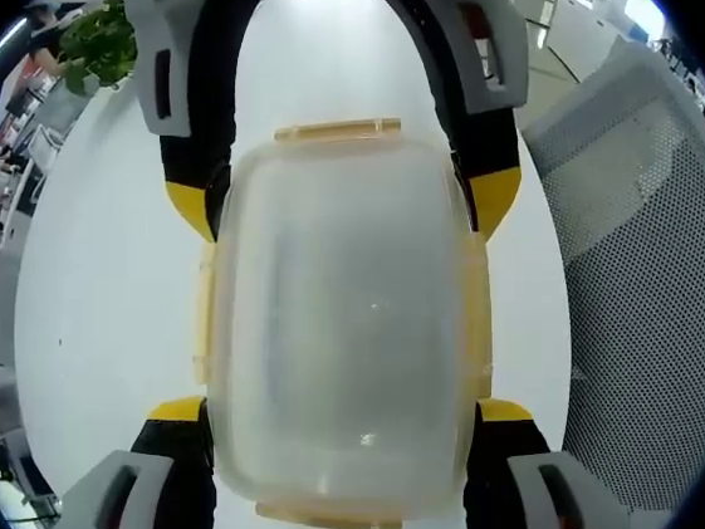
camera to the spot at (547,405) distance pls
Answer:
Approximately 5 inches.
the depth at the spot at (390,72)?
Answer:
Approximately 9 inches.
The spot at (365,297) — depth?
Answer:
Approximately 7 inches.
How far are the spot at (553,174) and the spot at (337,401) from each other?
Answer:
Approximately 10 inches.
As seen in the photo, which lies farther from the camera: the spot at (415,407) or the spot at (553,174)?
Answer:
The spot at (553,174).
